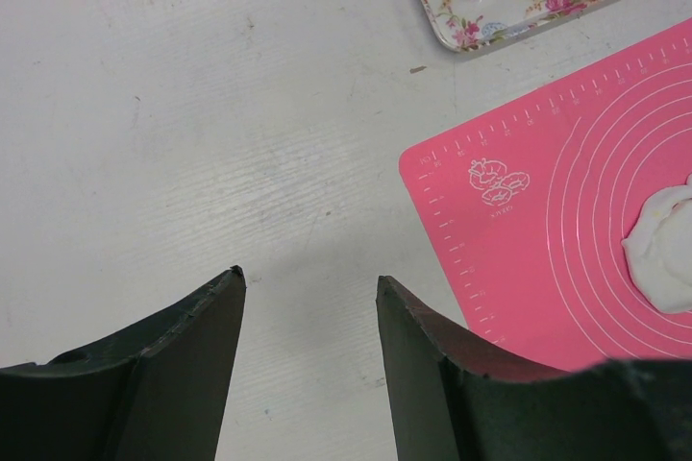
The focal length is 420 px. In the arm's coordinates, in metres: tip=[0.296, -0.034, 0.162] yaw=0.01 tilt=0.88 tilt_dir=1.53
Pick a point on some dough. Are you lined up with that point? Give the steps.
Dough: at (677, 244)
Where the gripper would land if lowered vertically: (305, 257)
Offset right in the picture ≈ 0.279 m
Offset up in the picture ≈ 0.011 m
Picture right, in the arm's axes = (cos(yaw), sin(yaw)) = (cos(0.01), sin(0.01)) = (1.000, 0.010)
Picture up, in the arm's axes = (-sin(yaw), cos(yaw)) = (-0.010, 1.000)
Move = offset right × picture right + offset up × picture up = 0.279 × (1.000, 0.010) + 0.011 × (-0.010, 1.000) = (0.279, 0.014) m
New position = tip + move = (0.296, -0.034) + (0.279, 0.014) = (0.575, -0.020) m
Distance to move = √(0.279² + 0.014²) = 0.279 m
Lined up (within 0.02 m)? 0.279 ≥ 0.02, so no
